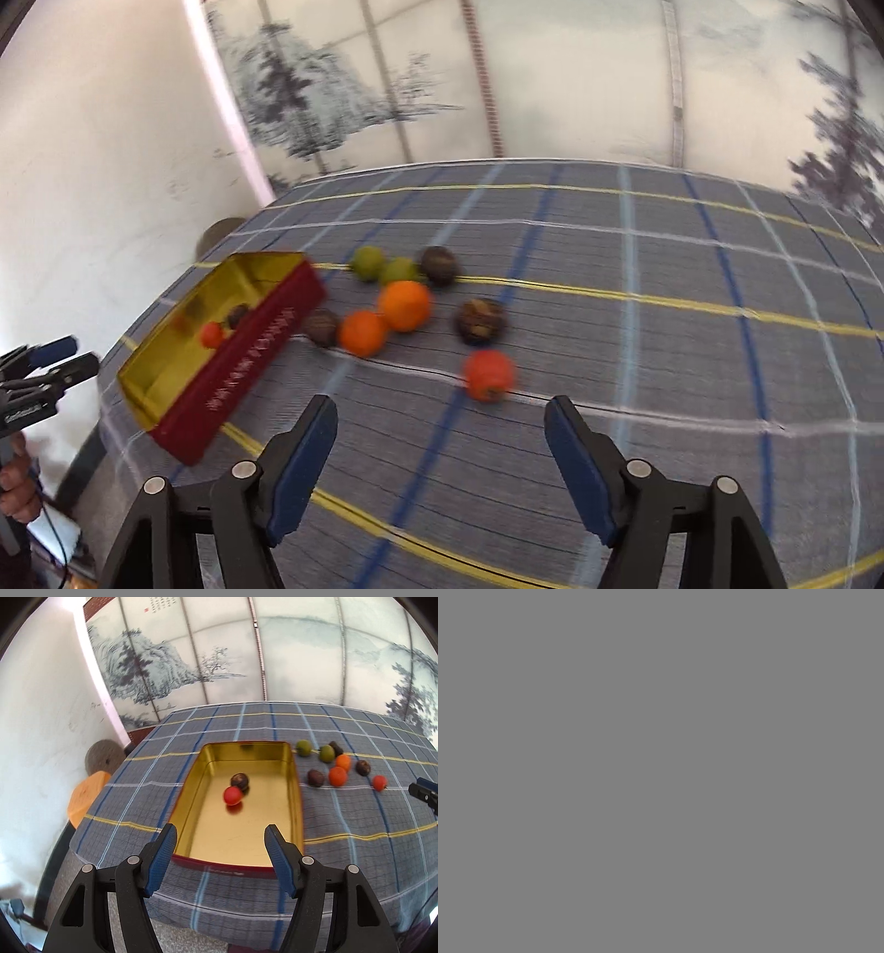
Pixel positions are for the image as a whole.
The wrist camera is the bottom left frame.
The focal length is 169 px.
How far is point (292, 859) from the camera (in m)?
0.074
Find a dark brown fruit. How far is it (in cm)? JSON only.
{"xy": [240, 781], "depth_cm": 28.8}
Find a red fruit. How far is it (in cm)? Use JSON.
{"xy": [233, 796], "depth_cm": 26.4}
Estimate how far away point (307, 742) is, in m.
0.319
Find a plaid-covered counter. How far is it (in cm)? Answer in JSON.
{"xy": [356, 822], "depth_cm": 20.2}
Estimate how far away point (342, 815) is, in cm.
21.8
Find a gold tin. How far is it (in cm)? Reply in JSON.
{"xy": [297, 789], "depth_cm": 22.4}
